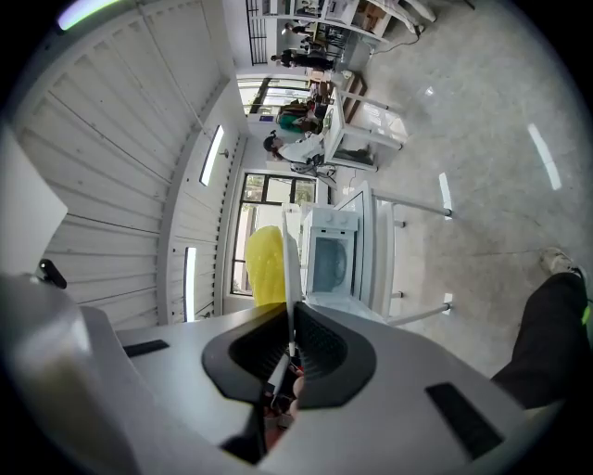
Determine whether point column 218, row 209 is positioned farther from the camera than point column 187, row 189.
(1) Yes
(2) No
(1)

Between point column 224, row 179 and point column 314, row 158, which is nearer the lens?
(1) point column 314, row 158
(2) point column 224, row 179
(1)

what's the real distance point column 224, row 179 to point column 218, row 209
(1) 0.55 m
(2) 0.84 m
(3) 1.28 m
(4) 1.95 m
(2)

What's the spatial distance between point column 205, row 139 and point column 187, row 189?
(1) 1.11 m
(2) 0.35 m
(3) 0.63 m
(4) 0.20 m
(1)

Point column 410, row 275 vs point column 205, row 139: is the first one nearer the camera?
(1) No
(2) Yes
(2)

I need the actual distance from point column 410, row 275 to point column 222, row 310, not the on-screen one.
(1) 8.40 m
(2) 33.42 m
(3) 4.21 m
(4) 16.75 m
(3)

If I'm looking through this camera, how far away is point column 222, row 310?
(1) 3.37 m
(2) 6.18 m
(1)

